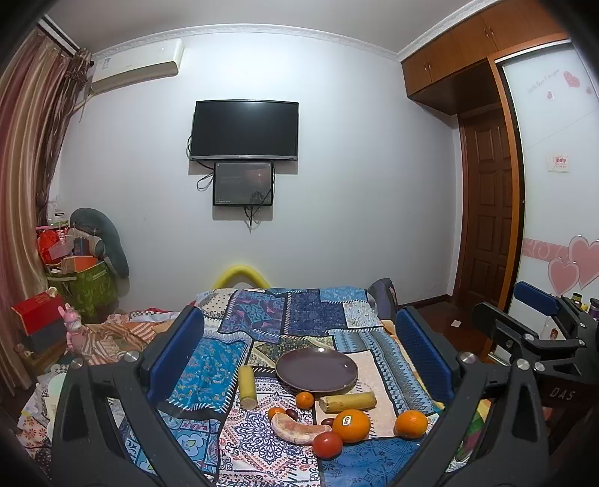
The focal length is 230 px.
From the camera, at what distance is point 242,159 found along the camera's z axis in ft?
4.589

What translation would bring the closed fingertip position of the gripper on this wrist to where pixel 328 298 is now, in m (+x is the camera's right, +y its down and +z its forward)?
(0.109, 0.183, 0.731)

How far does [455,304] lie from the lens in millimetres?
1955

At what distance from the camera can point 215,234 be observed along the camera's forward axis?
1.485 meters

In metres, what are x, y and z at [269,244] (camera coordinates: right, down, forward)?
(-0.209, 0.018, 1.580)

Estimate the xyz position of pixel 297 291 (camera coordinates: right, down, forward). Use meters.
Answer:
(-0.009, 0.200, 0.920)

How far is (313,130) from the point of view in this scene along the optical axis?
1.533m

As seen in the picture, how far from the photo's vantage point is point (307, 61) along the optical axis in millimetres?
1431

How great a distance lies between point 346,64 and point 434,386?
84.27 inches

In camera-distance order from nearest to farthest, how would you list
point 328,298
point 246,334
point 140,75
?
1. point 246,334
2. point 328,298
3. point 140,75

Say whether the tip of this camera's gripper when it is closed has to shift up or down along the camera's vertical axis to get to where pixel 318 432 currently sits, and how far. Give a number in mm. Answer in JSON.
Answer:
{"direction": "down", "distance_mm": 288}

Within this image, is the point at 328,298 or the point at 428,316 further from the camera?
the point at 428,316

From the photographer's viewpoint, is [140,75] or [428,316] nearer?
[140,75]

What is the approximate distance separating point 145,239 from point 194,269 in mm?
432

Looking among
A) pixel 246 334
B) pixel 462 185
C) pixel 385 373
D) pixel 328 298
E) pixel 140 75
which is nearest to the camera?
pixel 385 373

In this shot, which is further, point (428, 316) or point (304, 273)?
point (428, 316)

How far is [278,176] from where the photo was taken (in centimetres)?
152.8

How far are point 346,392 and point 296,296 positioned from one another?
1.622ft

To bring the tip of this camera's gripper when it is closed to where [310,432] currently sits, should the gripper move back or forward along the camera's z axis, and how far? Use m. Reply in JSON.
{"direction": "forward", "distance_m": 0.161}

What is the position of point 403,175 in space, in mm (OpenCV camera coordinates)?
(866, -554, 1750)

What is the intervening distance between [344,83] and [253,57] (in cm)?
76.2

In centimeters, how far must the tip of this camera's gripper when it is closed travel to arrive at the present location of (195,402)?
40.4

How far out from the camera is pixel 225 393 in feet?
1.278

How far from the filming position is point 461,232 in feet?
6.287

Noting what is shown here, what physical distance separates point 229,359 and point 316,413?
0.842ft

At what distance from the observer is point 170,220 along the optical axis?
1395 millimetres

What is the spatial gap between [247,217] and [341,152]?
835 millimetres
